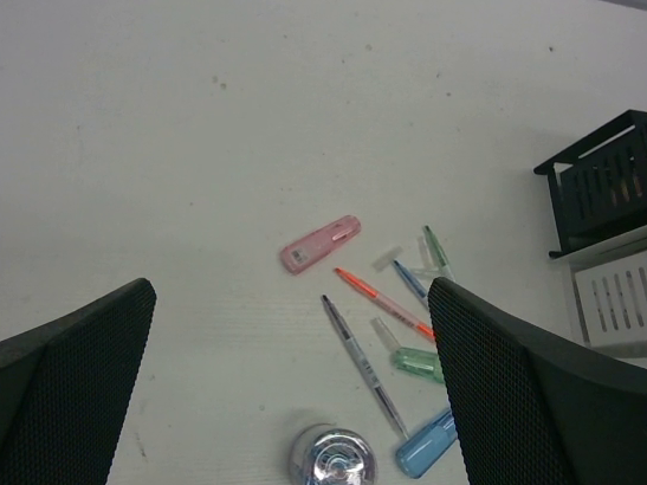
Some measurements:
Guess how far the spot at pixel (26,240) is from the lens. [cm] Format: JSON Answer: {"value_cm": 37.0}
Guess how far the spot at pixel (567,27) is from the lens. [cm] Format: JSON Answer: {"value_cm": 63.2}
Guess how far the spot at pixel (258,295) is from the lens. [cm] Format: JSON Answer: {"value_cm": 41.0}
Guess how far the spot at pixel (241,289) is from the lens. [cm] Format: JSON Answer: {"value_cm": 40.7}
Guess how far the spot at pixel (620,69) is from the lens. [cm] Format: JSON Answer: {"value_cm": 63.6}
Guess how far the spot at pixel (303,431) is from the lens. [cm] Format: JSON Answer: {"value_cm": 38.6}
